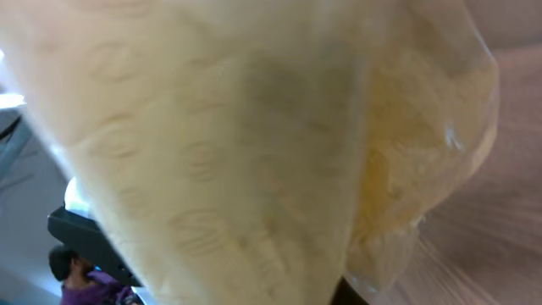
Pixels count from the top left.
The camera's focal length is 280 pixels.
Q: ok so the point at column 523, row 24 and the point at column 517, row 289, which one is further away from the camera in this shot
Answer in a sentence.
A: The point at column 523, row 24 is further away.
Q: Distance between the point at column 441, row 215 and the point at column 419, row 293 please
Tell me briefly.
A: About 4.6 in, straight-line.
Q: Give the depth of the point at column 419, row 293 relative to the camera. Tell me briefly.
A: 14.1 in or so.
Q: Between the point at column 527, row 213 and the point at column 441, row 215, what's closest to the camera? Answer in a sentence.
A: The point at column 527, row 213 is nearer the lens.
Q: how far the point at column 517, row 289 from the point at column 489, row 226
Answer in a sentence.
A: My estimate is 3.1 in.
